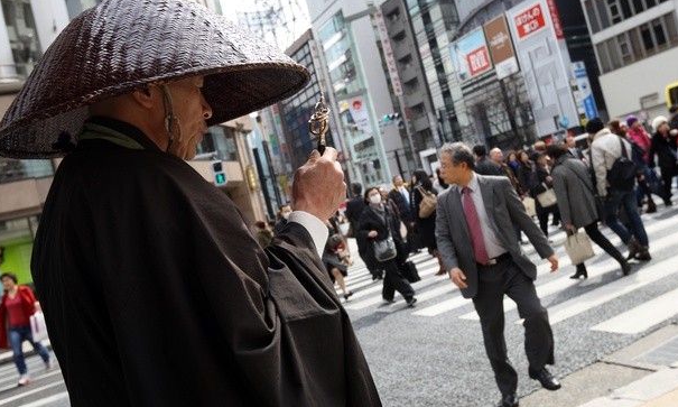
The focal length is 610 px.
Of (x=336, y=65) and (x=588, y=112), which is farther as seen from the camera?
(x=336, y=65)

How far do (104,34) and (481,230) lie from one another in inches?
137

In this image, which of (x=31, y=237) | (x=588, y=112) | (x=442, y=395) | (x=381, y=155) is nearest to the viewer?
(x=442, y=395)

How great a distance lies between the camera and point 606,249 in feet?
24.2

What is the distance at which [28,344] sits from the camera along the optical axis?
15.3m

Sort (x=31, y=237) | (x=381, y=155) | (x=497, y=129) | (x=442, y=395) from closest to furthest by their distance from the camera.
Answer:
(x=442, y=395) → (x=31, y=237) → (x=497, y=129) → (x=381, y=155)

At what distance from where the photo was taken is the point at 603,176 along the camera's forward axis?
8.21 metres

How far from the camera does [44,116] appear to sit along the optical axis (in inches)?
51.3

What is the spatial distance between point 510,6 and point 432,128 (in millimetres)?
15952

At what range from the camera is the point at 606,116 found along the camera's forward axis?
46901 mm

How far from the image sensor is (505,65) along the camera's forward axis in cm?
5171

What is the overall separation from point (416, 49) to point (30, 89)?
65178mm

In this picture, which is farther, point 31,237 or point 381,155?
point 381,155

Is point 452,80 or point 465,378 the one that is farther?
point 452,80

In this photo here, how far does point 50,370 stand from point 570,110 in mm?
43305

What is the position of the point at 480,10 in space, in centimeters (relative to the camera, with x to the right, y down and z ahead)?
(1245, -1699, 5417)

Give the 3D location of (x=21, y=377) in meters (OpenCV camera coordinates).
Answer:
(-5.00, 2.74, 9.69)

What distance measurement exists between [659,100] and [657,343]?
40715 mm

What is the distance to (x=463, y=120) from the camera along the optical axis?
59.9m

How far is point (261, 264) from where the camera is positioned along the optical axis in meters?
1.36

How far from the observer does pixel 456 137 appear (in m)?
61.2

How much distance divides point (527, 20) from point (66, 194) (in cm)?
5124

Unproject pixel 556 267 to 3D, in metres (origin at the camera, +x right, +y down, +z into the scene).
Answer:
(1.64, 0.48, 4.65)
